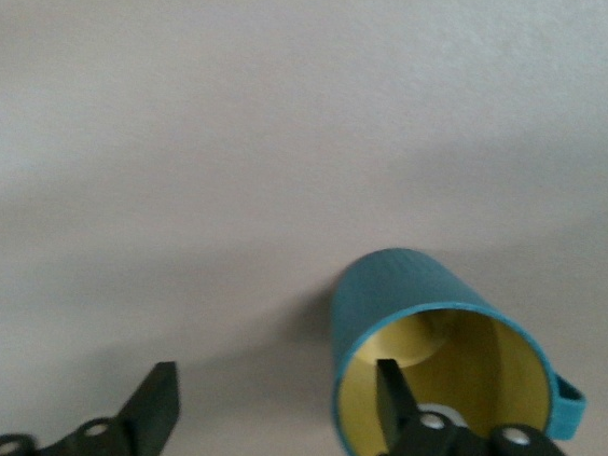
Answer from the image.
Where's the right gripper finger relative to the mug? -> The right finger is in front of the mug's open mouth, overlapping it in view.
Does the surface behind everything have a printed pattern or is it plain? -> It's plain pale grey with no printed pattern, just soft shadows.
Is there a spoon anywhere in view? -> No, there's no spoon in view.
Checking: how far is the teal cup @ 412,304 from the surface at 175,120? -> Looks like 15.6 centimeters.
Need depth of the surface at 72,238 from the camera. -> About 23.1 centimeters.
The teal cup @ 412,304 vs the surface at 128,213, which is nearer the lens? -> the teal cup @ 412,304
